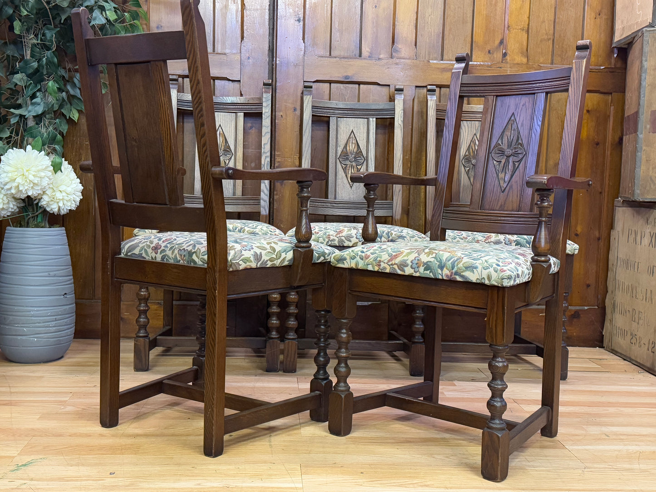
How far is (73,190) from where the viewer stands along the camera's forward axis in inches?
96.0

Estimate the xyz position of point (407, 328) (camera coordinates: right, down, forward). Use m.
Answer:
(0.40, 0.41, 2.98)

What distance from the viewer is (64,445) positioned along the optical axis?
160 cm

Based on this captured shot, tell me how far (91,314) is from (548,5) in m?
2.66

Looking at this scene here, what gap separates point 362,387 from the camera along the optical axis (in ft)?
7.24

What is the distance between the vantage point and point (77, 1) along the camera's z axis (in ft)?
8.32

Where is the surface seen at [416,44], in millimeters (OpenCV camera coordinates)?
(428, -968, 2885)

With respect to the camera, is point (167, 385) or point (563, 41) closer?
point (167, 385)

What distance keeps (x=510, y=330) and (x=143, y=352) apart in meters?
1.48

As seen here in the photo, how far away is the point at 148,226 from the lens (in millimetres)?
1563

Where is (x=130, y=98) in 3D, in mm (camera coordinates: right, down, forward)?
(-506, -377, 1536)

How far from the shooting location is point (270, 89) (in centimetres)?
279

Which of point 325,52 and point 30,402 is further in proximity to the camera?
point 325,52

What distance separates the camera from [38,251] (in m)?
2.40

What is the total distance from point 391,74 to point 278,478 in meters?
2.03

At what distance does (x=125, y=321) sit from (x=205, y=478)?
161 centimetres

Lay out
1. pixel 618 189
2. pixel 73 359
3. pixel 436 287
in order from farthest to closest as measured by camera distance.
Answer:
pixel 618 189 > pixel 73 359 > pixel 436 287

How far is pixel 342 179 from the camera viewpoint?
2.77 metres

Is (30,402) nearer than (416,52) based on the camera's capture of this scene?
Yes

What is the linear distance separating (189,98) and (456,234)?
4.35 feet

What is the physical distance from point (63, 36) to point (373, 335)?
1.96m

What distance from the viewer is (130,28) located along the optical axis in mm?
2670

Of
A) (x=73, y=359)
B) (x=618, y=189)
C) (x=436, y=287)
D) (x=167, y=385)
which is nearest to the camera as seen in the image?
(x=436, y=287)
